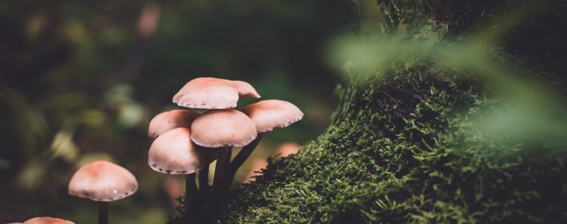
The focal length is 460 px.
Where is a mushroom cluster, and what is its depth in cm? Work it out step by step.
Location: (212, 136)
Edges: (167, 173), (258, 94)
Apparent size = sqrt((258 - 167)^2 + (173 - 94)^2) = 121 px
Real size: about 6.5 cm
Depth = focal length * real size / apparent size = 460 * 6.5 / 121 = 24.7 cm
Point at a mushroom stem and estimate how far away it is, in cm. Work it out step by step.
Location: (240, 160)
Edges: (224, 187), (260, 133)
Apparent size = sqrt((260 - 224)^2 + (187 - 133)^2) = 65 px
Real size: about 4.0 cm
Depth = focal length * real size / apparent size = 460 * 4.0 / 65 = 28.3 cm
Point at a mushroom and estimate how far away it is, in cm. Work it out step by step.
Location: (181, 160)
Edges: (163, 134), (202, 190)
Apparent size = sqrt((202 - 163)^2 + (190 - 134)^2) = 68 px
Real size: about 3.6 cm
Depth = focal length * real size / apparent size = 460 * 3.6 / 68 = 24.4 cm
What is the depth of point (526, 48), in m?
0.210
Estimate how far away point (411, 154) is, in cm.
22.5
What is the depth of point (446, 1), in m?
0.236
